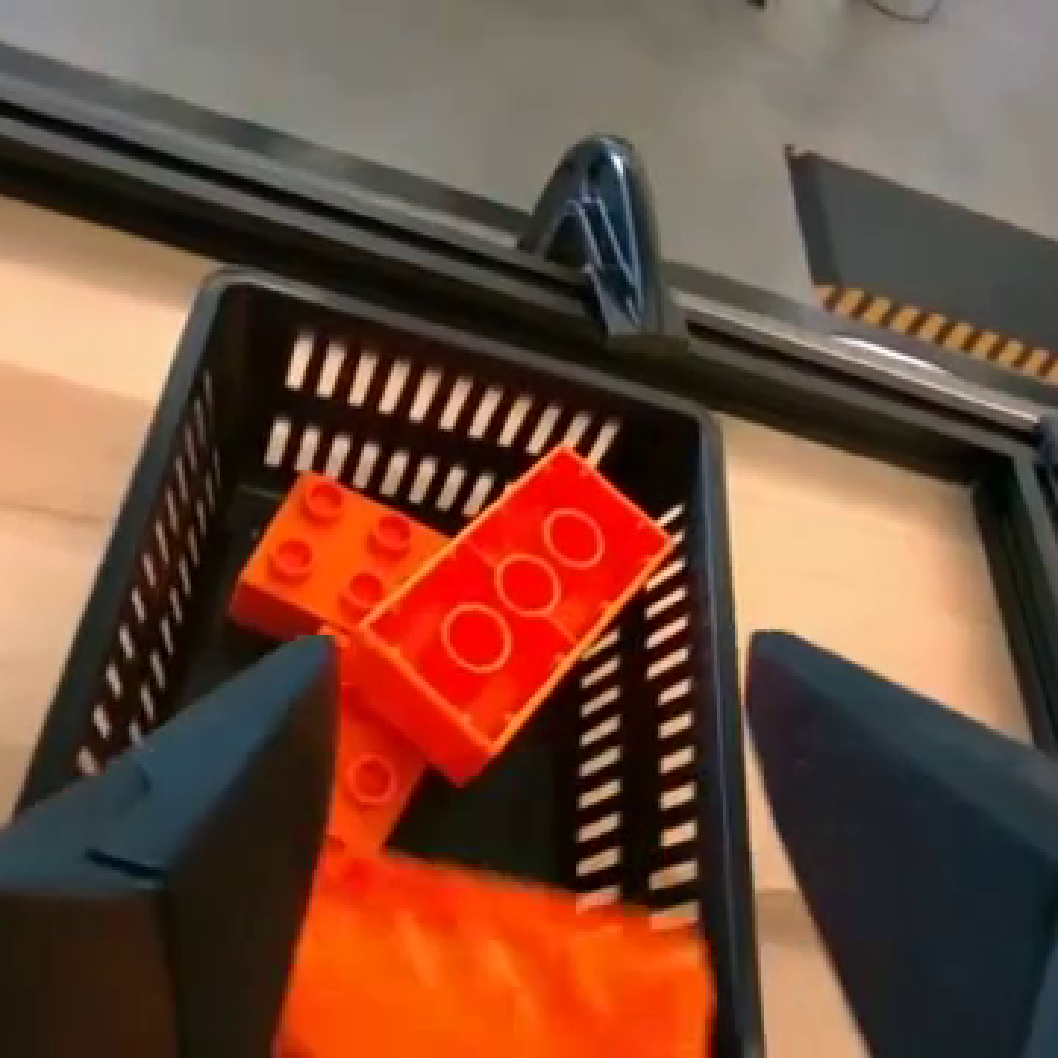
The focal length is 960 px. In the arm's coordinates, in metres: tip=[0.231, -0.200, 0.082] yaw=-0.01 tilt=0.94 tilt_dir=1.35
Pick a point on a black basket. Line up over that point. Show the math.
Black basket: pixel (204, 504)
Where the gripper would land: (406, 851)
Error right in the image ≈ -0.047 m
Error up in the image ≈ 0.070 m
Image right, in the arm's axes = (cos(yaw), sin(yaw)) = (cos(-0.01), sin(-0.01)) = (1.000, -0.010)
Image up, in the arm's axes = (-sin(yaw), cos(yaw)) = (0.010, 1.000)
Move = error right · image right + error up · image up = -0.047 · (1.000, -0.010) + 0.070 · (0.010, 1.000) = (-0.046, 0.070) m
Goal = tip + move = (0.231, -0.200) + (-0.046, 0.070) = (0.185, -0.130) m
Distance to move = √((-0.046)² + 0.070²) = 0.084 m
Lined up to begin with (within 0.02 m)? 0.084 ≥ 0.02, so no
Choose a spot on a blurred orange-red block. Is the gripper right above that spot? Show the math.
Blurred orange-red block: pixel (436, 971)
Where the gripper would land: (406, 851)
Error right in the image ≈ -0.001 m
Error up in the image ≈ -0.024 m
Image right, in the arm's axes = (cos(yaw), sin(yaw)) = (cos(-0.01), sin(-0.01)) = (1.000, -0.010)
Image up, in the arm's axes = (-sin(yaw), cos(yaw)) = (0.010, 1.000)
Move = error right · image right + error up · image up = -0.001 · (1.000, -0.010) + (-0.024) · (0.010, 1.000) = (-0.001, -0.024) m
Goal = tip + move = (0.231, -0.200) + (-0.001, -0.024) = (0.230, -0.224) m
Distance to move = √((-0.001)² + (-0.024)²) = 0.024 m
Lined up (within 0.02 m)? 0.024 ≥ 0.02, so no
